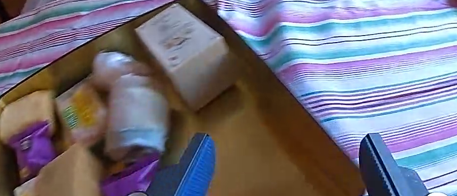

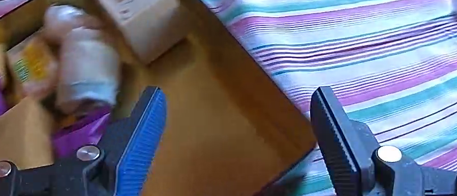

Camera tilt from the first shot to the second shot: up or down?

Down

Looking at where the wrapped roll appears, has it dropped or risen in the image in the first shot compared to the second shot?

Dropped

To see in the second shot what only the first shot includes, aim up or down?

Up

